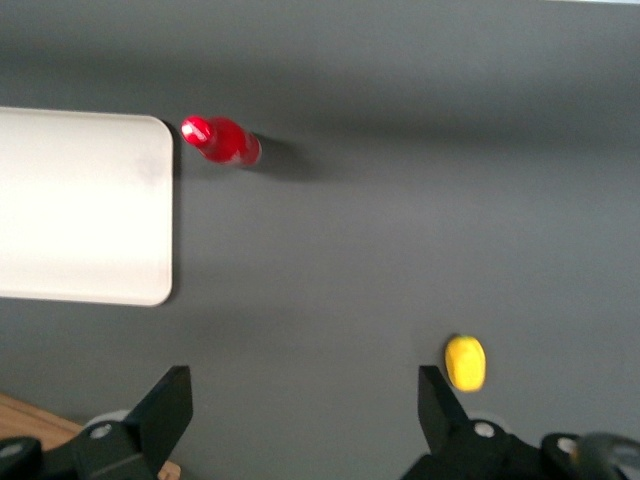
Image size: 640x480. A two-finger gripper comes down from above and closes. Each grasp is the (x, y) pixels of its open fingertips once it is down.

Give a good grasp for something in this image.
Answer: [[197, 97], [227, 170]]

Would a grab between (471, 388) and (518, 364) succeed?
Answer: No

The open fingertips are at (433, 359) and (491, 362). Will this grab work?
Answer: Yes

